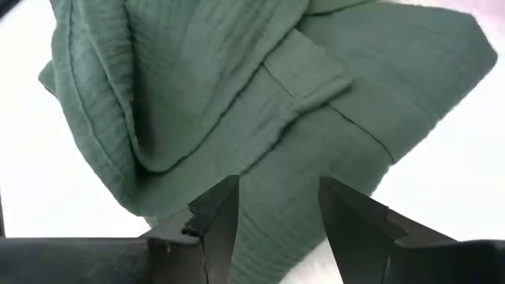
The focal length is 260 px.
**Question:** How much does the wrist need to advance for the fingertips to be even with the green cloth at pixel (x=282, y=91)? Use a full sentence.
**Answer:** Measured along the approach axis, the fingertips are short of the green cloth at pixel (x=282, y=91) by 2.2 in.

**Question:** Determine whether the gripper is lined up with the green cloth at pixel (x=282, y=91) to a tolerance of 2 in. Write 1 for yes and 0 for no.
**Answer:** 1

